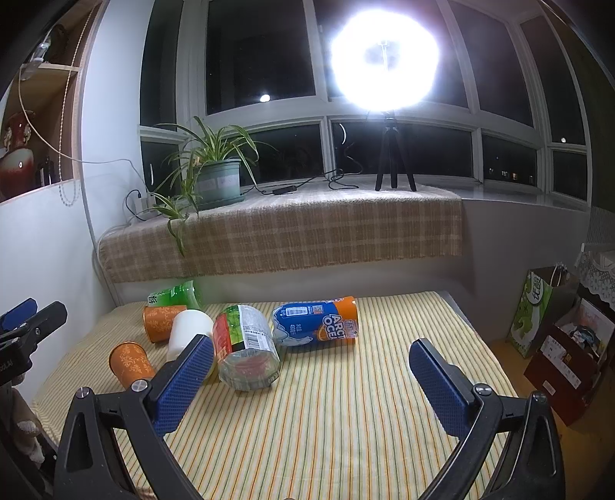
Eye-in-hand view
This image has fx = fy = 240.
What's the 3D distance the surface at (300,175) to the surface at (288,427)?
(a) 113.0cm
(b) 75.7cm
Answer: a
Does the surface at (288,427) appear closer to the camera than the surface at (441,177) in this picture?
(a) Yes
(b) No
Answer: a
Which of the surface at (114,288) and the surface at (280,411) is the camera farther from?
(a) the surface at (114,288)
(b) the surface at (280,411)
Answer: a
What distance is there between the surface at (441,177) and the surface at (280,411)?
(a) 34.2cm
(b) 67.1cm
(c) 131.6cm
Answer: c
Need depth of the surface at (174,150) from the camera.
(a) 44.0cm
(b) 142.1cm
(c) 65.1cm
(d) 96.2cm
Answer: d
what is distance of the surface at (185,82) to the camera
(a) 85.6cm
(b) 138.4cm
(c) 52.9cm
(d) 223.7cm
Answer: a
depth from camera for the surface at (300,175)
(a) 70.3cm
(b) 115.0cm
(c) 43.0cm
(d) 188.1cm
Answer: b
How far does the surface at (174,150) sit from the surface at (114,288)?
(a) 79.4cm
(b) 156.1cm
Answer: a
